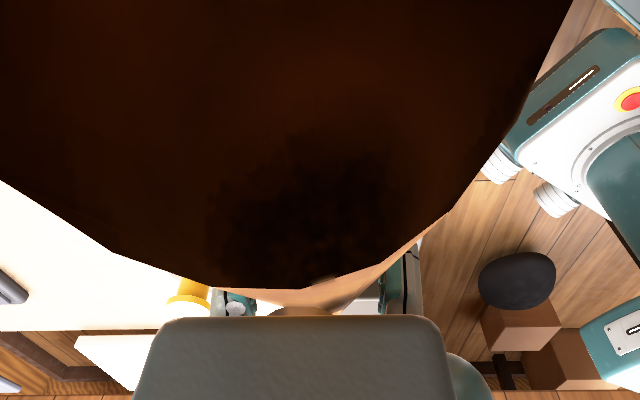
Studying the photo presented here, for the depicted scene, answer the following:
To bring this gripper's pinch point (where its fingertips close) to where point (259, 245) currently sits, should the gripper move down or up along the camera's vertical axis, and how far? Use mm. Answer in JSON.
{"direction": "down", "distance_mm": 21}

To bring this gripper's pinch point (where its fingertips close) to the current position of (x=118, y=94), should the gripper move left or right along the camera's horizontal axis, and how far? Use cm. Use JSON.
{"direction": "left", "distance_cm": 1.6}

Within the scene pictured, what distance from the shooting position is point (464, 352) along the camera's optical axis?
2.515m

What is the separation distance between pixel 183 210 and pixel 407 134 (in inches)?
1.09

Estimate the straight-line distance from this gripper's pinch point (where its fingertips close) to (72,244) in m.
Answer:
0.454

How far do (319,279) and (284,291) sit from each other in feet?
0.834

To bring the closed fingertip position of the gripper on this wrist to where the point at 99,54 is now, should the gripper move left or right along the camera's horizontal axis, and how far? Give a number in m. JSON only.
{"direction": "left", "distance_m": 0.016}

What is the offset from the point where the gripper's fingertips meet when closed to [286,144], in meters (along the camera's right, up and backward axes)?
(-0.005, 0.000, 0.056)

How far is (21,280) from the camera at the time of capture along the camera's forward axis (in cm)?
51.2

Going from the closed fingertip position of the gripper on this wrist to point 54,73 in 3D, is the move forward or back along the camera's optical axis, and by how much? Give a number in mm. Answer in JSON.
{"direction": "back", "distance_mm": 96}

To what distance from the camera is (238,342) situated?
0.125ft

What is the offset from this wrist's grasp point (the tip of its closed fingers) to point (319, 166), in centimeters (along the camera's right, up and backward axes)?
(0.0, -0.3, 4.5)

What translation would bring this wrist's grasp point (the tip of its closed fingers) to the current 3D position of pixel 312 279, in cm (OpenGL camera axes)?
(-0.5, -6.2, -12.7)

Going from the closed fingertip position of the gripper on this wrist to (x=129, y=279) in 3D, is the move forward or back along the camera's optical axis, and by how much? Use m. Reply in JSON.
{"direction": "forward", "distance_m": 0.389}

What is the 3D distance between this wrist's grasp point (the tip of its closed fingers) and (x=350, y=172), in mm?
49

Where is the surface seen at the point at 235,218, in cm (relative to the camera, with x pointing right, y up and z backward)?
(-1.5, -0.3, -6.8)

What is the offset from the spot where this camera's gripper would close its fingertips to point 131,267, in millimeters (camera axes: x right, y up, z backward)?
(-247, -98, -368)

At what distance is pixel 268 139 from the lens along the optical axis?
6.0cm

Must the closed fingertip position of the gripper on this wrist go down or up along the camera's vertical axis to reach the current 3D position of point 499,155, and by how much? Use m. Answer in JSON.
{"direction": "up", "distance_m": 0.087}
